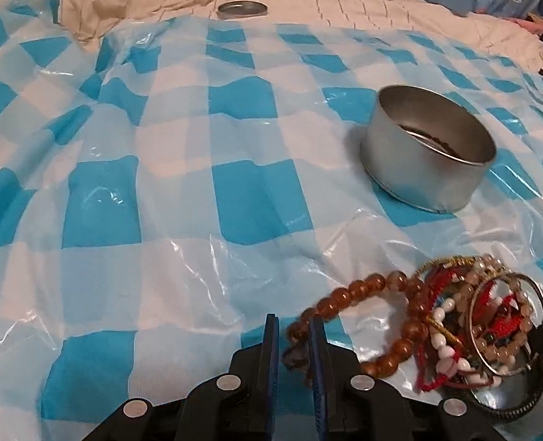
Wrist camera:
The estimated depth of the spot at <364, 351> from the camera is 0.129 metres.
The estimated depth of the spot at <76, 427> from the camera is 0.091 metres.
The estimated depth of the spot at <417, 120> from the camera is 0.233 metres.
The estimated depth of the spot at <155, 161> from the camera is 0.194 metres.
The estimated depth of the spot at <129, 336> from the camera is 0.134 metres.
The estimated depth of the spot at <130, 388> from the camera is 0.111 metres.
